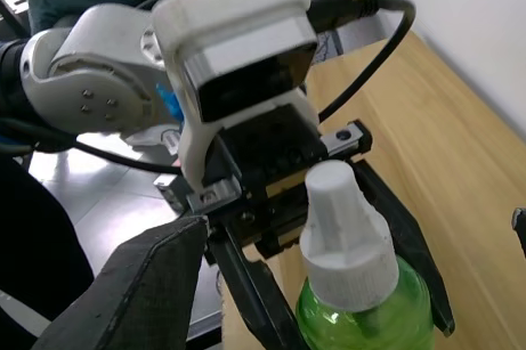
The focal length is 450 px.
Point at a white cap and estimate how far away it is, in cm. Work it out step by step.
Pixel: (346, 244)
Edges: (300, 247), (386, 225)
Span in pixels = sqrt((386 - 300)^2 + (247 - 225)^2) = 89 px
Actual span ≈ 2.6 cm
Depth = focal length * actual span / span in pixels = 450 * 2.6 / 89 = 13.1 cm
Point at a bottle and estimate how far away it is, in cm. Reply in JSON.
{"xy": [364, 307], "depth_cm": 12.7}
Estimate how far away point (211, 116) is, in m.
0.155
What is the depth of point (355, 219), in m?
0.120
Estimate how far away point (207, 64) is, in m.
0.124
